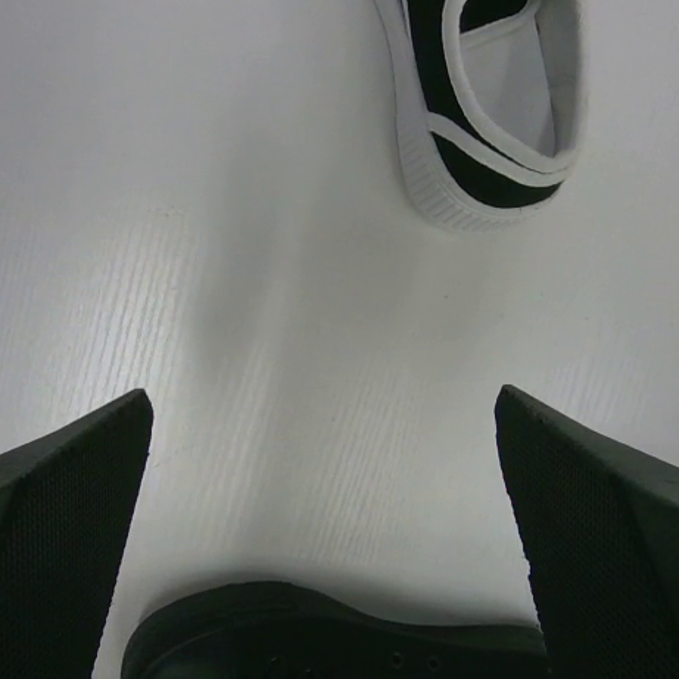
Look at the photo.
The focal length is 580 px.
### If crop_x is updated from the sneaker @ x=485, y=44's center x to the black shoe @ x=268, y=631's center x, does the crop move toward the right or left?
Options: left | right
left

### If the robot grabbed the sneaker when it meant to grab the black shoe, did it err to the left or right?
Options: right | left
right

### Swiping the white sole toward the gripper: right or left, from the camera's view?
Options: right | left
left

